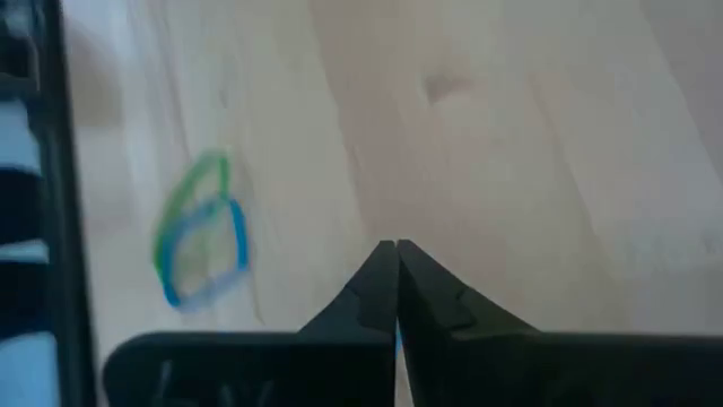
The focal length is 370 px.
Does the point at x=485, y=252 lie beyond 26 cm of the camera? no
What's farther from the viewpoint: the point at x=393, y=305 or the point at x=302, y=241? the point at x=302, y=241
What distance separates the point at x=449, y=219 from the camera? 16.6 cm
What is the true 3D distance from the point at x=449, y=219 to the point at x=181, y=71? 18.5 cm
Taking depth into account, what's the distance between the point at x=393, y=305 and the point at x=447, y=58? 14.3 cm
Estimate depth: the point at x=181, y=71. 22.6 cm
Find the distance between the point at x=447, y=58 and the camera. 17.5 cm
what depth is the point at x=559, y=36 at 16.1 cm
